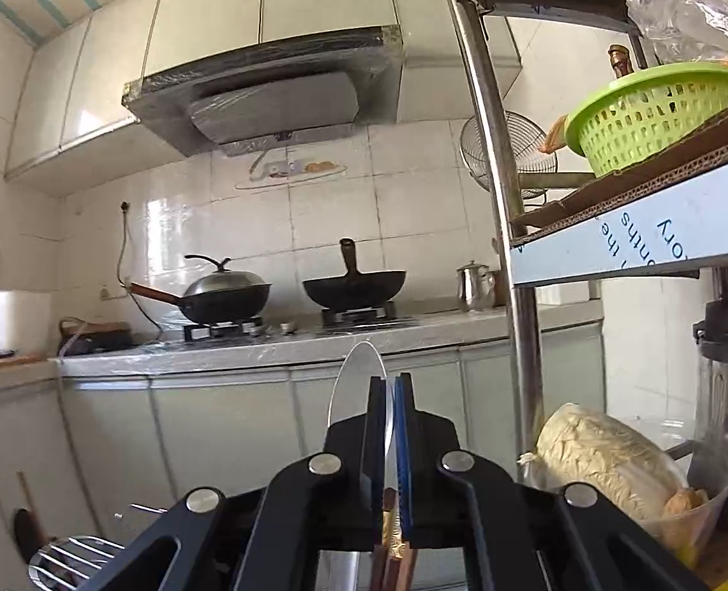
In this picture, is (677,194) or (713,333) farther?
(713,333)

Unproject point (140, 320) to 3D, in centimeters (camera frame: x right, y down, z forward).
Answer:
(-94.9, 10.8, 147.8)

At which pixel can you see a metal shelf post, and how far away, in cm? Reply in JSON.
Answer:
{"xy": [506, 213], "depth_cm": 41.6}

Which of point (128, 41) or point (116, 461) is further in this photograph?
point (128, 41)

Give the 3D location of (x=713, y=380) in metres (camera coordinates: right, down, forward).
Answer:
(0.426, 0.109, 0.333)

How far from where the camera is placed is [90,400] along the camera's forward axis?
2.980ft

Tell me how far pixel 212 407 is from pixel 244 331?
1.262 ft

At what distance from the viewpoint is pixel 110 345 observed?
118.4cm

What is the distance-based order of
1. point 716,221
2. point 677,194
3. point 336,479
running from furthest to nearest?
point 677,194 > point 716,221 > point 336,479

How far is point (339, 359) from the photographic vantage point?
0.88 meters

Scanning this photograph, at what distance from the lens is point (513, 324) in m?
0.42

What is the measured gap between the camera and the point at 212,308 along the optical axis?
1.13 m

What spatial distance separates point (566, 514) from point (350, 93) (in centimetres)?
137.1

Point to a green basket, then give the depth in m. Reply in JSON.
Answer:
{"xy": [656, 117], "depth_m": 0.197}

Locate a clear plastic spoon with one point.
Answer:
(356, 385)

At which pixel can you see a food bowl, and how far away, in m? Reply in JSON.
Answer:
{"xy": [605, 468], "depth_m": 0.313}

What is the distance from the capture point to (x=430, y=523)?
0.07 m

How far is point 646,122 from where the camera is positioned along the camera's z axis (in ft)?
0.67

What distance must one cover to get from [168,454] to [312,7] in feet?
4.75

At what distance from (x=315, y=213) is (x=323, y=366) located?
2.471 feet

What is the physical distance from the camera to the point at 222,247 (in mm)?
1477
